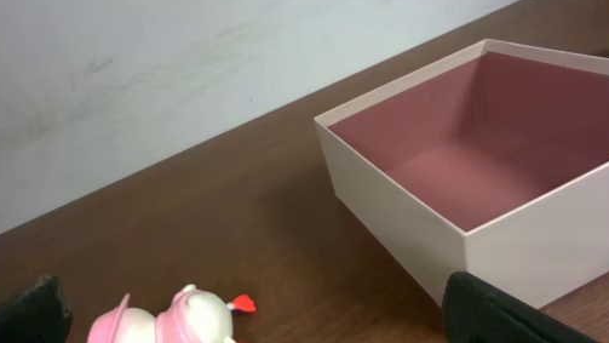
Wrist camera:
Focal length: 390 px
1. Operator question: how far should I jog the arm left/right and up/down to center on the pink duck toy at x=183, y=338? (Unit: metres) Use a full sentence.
In the wrist camera view, aligning the jaws with the pink duck toy at x=183, y=338 takes a move of 0.052 m to the left and 0.158 m down.
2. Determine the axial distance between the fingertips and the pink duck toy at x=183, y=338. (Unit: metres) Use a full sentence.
The approach-axis offset between the TCP and the pink duck toy at x=183, y=338 is 0.115 m.
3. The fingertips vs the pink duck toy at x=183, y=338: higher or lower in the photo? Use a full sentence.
In the photo, the fingertips appear higher than the pink duck toy at x=183, y=338.
